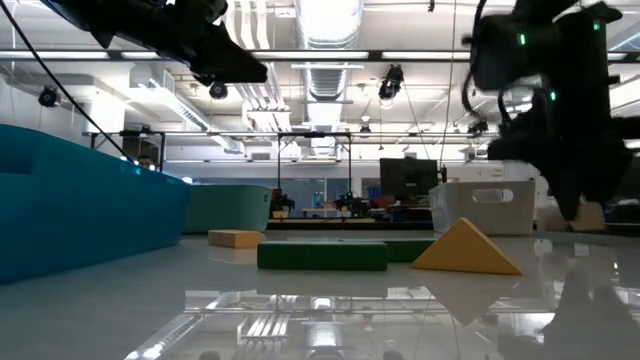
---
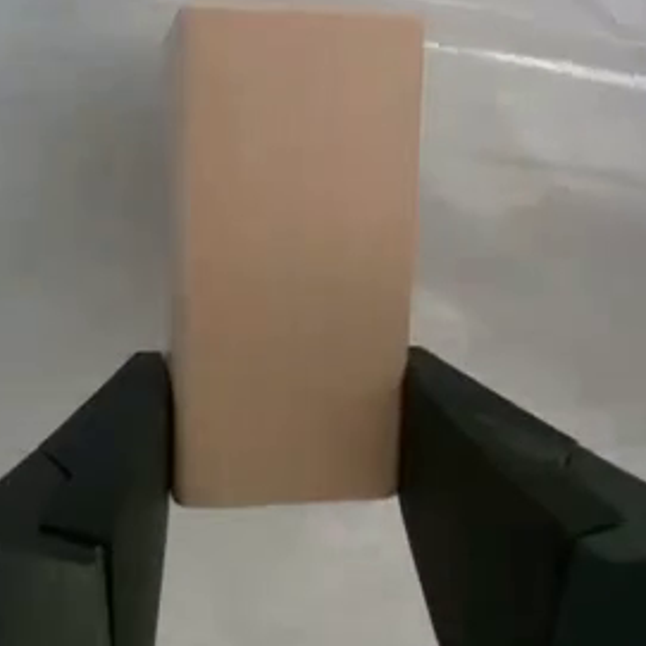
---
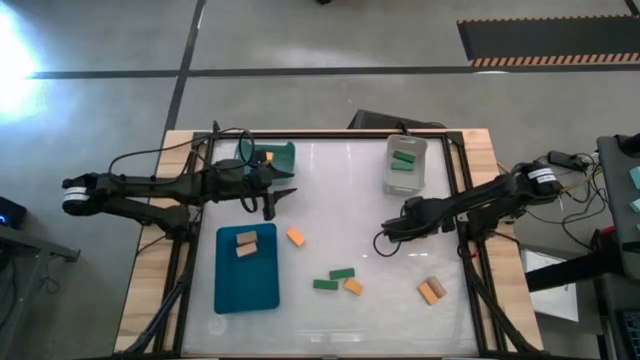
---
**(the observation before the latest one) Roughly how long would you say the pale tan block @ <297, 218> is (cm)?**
5.8

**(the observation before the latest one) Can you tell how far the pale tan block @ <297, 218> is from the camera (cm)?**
9.0

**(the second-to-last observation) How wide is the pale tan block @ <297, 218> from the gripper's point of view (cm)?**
2.8

